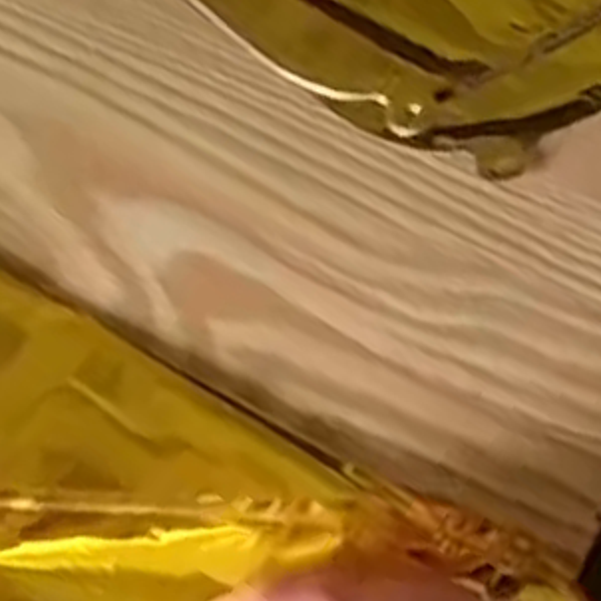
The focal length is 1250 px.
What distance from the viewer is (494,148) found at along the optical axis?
0.397 m

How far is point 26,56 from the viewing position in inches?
16.51

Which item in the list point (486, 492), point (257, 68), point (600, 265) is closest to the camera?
point (486, 492)

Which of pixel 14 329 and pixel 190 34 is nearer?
pixel 14 329

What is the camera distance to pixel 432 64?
16.35 inches

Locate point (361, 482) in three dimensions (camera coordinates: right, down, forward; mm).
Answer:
(16, 47, 338)

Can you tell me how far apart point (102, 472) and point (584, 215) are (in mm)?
166

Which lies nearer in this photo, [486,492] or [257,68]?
[486,492]

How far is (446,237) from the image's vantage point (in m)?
0.385

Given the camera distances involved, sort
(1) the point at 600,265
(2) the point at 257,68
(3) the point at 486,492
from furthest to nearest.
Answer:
(2) the point at 257,68 > (1) the point at 600,265 > (3) the point at 486,492

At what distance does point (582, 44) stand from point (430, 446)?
6.34 inches

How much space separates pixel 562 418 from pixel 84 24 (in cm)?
20.8

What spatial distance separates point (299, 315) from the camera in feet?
1.217

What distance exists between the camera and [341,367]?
1.189 ft

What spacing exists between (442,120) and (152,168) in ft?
0.315

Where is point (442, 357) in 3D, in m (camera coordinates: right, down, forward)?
(0.041, 0.016, 0.366)

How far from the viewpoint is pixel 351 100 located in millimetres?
411

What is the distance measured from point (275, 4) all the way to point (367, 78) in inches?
1.77

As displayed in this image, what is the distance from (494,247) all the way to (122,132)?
0.125m

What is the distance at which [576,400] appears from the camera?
0.359 meters

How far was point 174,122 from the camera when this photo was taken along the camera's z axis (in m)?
0.406

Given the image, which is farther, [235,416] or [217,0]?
[217,0]

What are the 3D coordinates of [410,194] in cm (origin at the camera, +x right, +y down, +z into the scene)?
(3.5, -3.4, 39.3)
